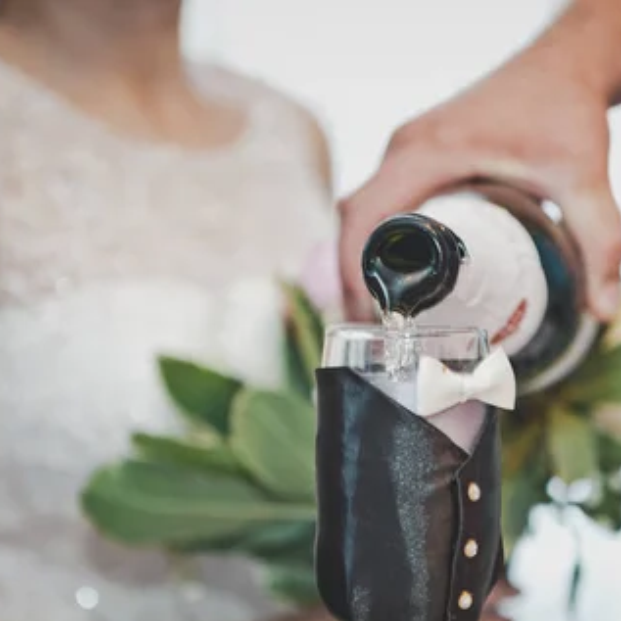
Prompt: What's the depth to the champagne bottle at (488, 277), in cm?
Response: 92.2 cm

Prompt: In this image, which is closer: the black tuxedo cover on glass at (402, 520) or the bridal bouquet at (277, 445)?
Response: the black tuxedo cover on glass

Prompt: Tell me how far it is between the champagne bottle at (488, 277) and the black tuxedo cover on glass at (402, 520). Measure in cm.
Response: 13.4 cm

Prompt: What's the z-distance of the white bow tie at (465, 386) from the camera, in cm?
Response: 83.6 cm

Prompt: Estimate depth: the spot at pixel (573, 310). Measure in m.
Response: 1.023 m

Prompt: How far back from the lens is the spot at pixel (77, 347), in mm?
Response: 1510 mm

